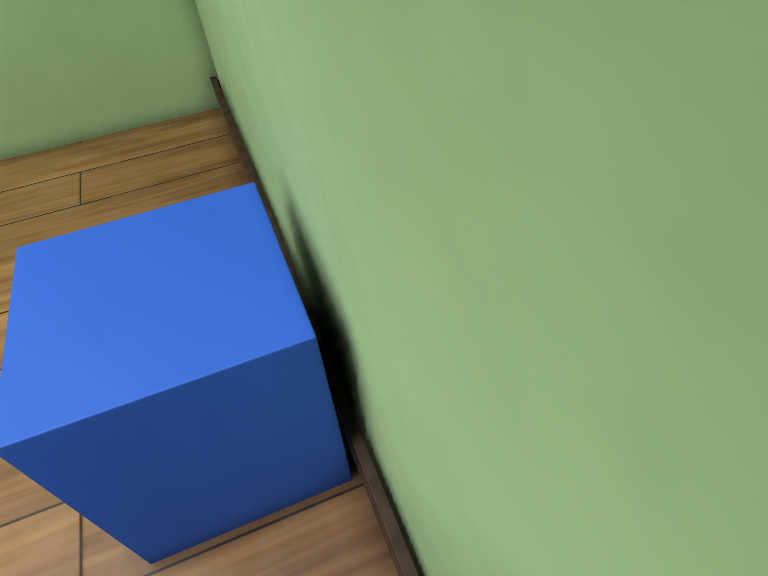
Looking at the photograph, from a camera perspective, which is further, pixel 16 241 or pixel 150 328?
pixel 16 241

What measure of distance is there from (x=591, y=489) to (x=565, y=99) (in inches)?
3.54

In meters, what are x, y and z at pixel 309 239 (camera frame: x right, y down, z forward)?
(-0.075, -0.049, 0.523)

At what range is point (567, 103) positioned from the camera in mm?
88

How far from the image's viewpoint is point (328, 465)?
599 millimetres

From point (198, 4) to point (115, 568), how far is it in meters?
1.021

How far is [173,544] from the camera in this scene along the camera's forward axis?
586mm

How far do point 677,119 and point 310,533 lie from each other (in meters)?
0.640

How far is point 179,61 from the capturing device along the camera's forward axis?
3.976ft

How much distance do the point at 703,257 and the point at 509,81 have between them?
0.051 m

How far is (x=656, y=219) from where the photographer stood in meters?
0.077

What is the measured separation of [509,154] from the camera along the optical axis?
111 mm

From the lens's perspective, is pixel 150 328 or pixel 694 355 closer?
pixel 694 355

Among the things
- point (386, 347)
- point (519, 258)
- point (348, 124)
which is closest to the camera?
point (519, 258)

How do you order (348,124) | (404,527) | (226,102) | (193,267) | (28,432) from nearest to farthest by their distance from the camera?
(348,124), (28,432), (193,267), (404,527), (226,102)

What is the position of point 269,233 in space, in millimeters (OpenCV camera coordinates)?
(-115, -55, 523)

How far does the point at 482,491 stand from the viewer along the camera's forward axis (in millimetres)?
216

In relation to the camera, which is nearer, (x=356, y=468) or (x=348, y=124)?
(x=348, y=124)

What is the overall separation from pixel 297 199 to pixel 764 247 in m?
0.473

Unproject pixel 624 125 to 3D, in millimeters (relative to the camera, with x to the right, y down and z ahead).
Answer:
(36, -24, 77)

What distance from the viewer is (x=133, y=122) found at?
1.266m

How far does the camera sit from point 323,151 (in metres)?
0.305

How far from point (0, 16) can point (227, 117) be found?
0.467 m
